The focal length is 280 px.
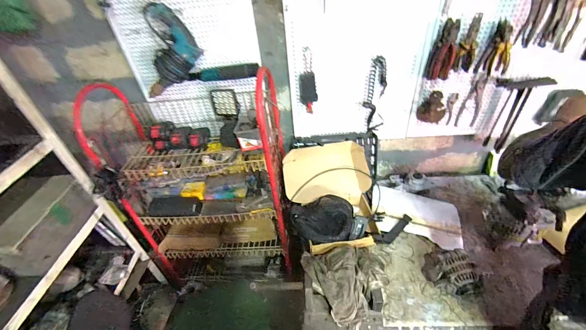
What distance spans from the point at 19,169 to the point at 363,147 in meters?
1.22

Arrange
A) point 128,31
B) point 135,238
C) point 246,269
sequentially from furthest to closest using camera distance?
point 246,269 > point 135,238 > point 128,31

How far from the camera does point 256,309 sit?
136.7cm

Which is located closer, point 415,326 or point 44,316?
point 415,326

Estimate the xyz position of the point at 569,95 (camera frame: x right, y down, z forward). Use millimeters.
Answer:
(1074, -271, 1071)

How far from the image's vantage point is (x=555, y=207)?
92.6cm

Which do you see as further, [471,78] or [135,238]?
[135,238]

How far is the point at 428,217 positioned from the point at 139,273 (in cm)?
135.1

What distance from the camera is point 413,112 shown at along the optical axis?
1192 mm

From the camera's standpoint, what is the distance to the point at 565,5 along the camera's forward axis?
2.845 feet

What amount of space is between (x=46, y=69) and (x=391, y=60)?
53.53 inches

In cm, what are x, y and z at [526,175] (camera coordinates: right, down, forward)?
(48.5, 2.2, 57.2)

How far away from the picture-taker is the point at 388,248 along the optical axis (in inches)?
43.65

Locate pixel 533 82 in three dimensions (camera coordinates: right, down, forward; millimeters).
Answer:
(906, -310, 1037)

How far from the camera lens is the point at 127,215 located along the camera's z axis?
4.176 feet

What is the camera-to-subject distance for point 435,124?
3.991 feet

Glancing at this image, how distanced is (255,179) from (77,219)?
690 mm

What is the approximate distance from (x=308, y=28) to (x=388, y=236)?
2.812 feet

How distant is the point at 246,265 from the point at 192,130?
73.3 cm

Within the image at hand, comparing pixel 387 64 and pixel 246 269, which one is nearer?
pixel 387 64

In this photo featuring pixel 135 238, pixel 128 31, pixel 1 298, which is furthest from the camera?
pixel 135 238

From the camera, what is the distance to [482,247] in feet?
3.50

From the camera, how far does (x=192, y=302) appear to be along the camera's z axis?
4.778 feet
